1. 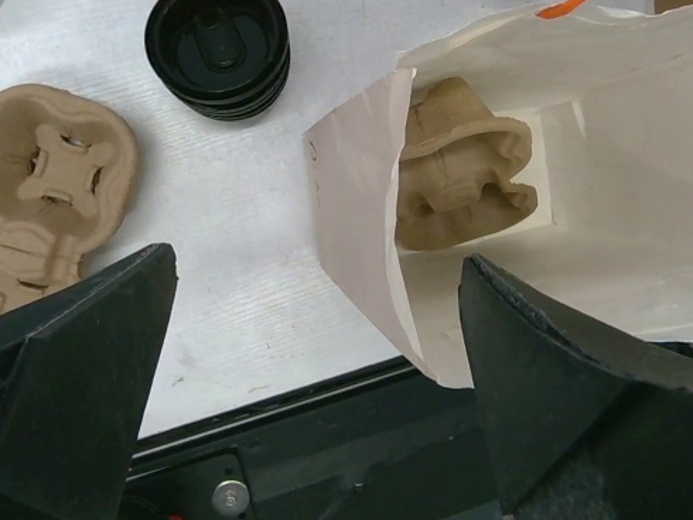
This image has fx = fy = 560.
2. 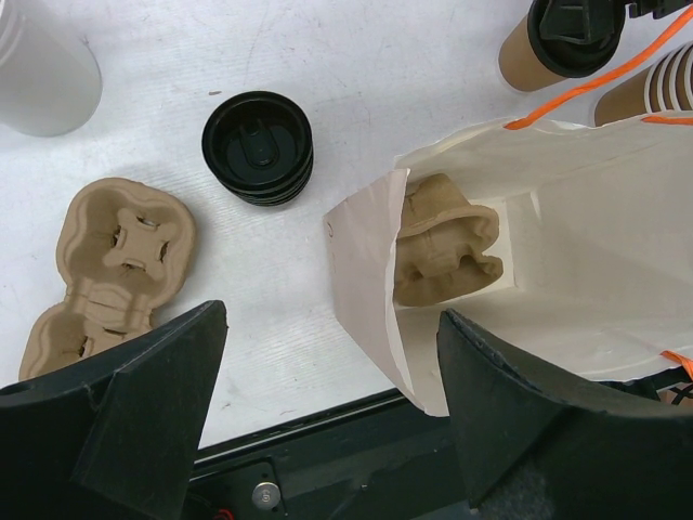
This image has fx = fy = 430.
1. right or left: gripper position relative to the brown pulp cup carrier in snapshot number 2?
Right
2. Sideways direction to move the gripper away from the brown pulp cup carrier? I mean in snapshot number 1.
Right
